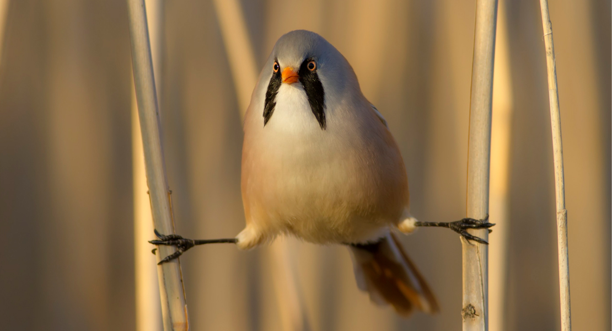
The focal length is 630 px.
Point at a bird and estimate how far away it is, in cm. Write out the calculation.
Position in the image: (328, 172)
Edges: (265, 64), (409, 314)
Size in the image = √((409 - 265)² + (314 - 64)²) = 289 px
Actual size ≈ 10.0 cm
Depth = focal length × actual size / size in the image = 630 × 10.0 / 289 = 21.8 cm
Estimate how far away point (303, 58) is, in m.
0.20
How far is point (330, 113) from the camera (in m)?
0.21
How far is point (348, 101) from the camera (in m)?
0.22
